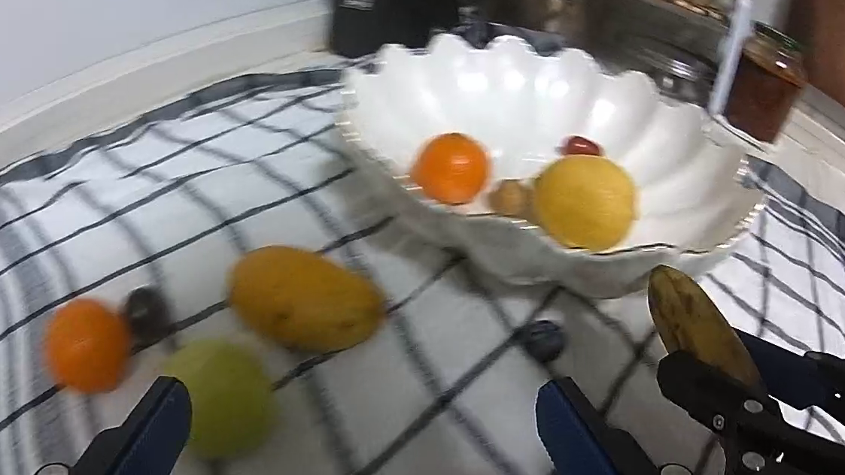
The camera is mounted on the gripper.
Input: From the camera's view, does putting your hand on the left side of the mango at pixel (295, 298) and pushing move the mango toward the small dark round fruit at pixel (144, 311)?
Output: No
Input: If a hook dragged the small dark round fruit at pixel (144, 311) horizontally until it reached the nearer side edge of the picture, would it move right or left?
Output: Left
Input: Measured horizontally, which side edge of the photo is a shorter distance from the mango: right or left?
Output: Left
